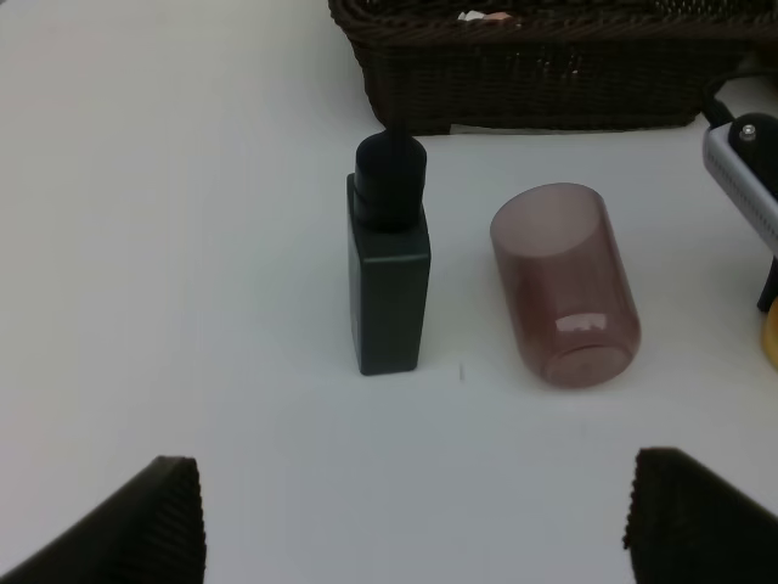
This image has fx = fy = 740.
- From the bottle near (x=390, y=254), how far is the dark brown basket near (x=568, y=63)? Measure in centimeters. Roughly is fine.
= 23
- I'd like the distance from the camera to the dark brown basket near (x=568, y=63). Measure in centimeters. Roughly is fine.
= 48
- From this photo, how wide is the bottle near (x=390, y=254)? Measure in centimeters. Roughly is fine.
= 4
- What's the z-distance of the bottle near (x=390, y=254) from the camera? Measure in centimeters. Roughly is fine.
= 32
